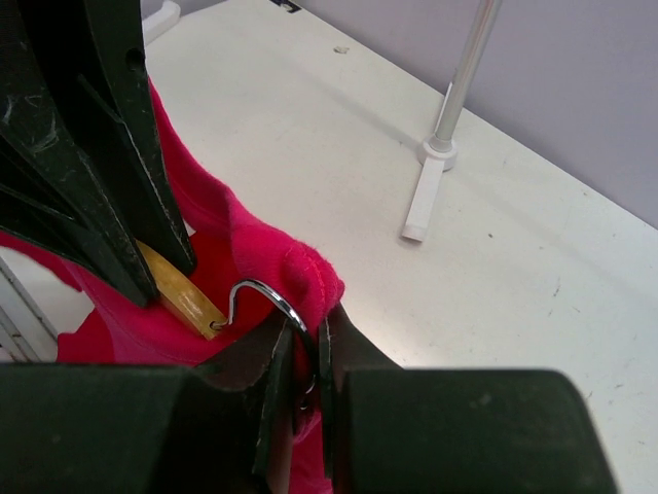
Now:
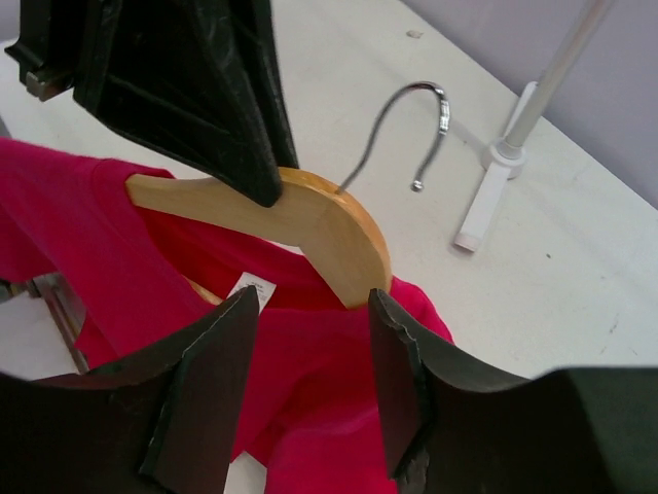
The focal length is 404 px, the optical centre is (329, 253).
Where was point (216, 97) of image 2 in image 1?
moved
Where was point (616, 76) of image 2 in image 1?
[523, 67]
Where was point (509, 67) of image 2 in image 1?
[431, 70]
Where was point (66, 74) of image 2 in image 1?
moved
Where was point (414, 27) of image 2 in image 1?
[340, 43]
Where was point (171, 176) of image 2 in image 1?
moved
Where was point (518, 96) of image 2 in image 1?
[444, 95]
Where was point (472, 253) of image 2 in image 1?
[420, 243]
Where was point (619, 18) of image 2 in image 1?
[515, 17]
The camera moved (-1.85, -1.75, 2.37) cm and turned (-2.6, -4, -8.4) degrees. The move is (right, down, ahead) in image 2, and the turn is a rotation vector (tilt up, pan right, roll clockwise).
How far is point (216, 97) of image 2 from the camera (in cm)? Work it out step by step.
Same point in image 1: it moved, so can't triangulate
Estimated depth ≈ 15.0 cm
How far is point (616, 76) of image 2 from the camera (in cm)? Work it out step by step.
Same point in image 1: (523, 67)
Lens distortion: small
Corrected for the turn = (523, 67) rotated by (2.6, 4, 8.4) degrees = (592, 71)
Disparity in x = 592 − 616 = -24 px
Pixels from centre = 592 − 329 = 263 px
Depth = (focal length × move right − pixels from centre × move ahead) ÷ disparity = (404 × (-1.85) − 263 × 2.37) ÷ (-24) = (-747.4 − 623.31) ÷ (-24) = -1370.71 ÷ (-24) = 57.1 cm
